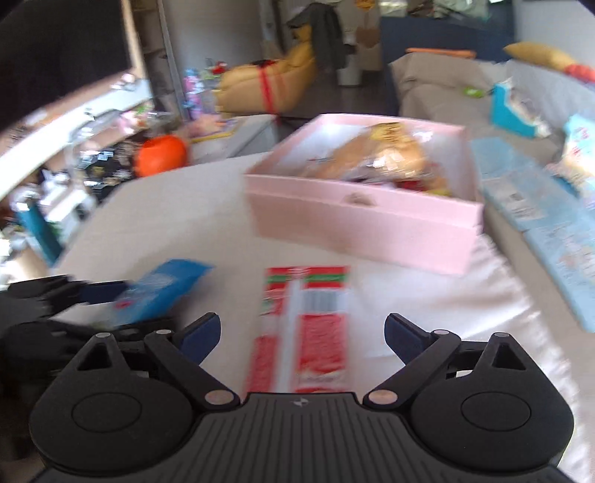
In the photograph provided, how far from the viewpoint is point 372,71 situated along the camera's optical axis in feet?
7.975

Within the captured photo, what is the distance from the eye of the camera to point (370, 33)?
84.17 inches

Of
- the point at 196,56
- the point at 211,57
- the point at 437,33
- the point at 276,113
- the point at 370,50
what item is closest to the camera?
the point at 437,33

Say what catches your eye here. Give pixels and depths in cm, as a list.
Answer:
- red sausage packets (304,320): 19.2 cm

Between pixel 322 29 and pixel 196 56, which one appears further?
pixel 196 56

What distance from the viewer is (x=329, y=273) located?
221 millimetres

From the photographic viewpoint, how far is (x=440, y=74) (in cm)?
117.7

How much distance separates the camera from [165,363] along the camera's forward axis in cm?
6.7

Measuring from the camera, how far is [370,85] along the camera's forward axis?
10.188 ft

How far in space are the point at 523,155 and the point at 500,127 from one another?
243mm

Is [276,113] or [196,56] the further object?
[196,56]

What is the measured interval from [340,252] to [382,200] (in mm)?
65

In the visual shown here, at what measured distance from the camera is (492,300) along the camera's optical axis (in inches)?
6.78

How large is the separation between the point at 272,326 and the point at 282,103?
183.4cm

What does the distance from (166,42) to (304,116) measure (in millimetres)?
1654

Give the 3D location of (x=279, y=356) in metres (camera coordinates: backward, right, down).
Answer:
(-0.172, -0.015, 0.069)

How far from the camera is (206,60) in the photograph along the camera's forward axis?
9.367 ft

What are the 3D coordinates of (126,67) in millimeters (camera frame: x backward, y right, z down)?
(-1605, -1477, -1544)
